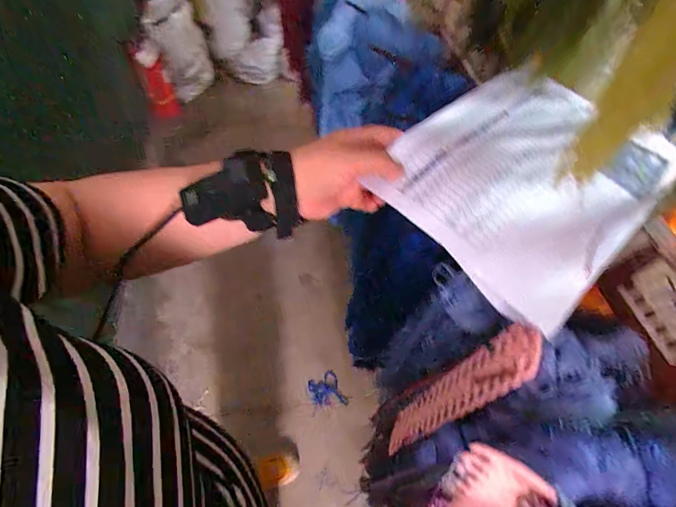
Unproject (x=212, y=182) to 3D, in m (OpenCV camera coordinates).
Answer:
(-0.102, -0.059, 0.294)

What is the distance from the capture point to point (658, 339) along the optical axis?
0.980ft

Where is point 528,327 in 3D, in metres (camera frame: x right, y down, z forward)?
(0.151, 0.058, 0.274)

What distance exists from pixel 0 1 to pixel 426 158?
297mm

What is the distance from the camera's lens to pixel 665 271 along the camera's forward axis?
0.966ft

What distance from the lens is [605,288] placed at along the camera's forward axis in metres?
0.34

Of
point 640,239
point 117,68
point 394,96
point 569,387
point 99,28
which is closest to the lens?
point 99,28

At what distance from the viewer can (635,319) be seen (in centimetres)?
31.4

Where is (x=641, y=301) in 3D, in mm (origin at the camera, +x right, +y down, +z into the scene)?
(272, 43, 308)

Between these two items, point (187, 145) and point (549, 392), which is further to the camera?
point (187, 145)

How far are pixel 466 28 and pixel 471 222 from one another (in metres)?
0.41

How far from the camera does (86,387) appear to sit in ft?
0.63

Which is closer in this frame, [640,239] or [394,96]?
[640,239]

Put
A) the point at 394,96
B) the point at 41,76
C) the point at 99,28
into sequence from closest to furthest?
the point at 99,28
the point at 41,76
the point at 394,96

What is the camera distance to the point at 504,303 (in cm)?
28.2

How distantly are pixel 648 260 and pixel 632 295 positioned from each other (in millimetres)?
34

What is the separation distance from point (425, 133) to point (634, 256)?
223 millimetres

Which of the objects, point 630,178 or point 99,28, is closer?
point 99,28

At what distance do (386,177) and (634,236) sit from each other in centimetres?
23.0

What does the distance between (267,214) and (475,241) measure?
0.19 m

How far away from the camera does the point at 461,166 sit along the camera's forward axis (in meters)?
0.33

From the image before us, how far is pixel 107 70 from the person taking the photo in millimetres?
210

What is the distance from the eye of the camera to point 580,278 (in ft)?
0.93
